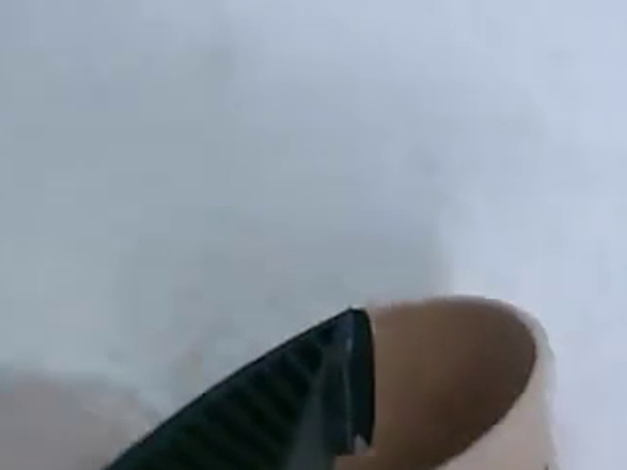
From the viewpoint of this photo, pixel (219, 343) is 21.1cm away.
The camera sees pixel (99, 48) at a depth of 20.2cm.
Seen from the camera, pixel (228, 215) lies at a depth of 20.5cm.
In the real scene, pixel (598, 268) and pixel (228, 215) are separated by 8.5cm, point to point.
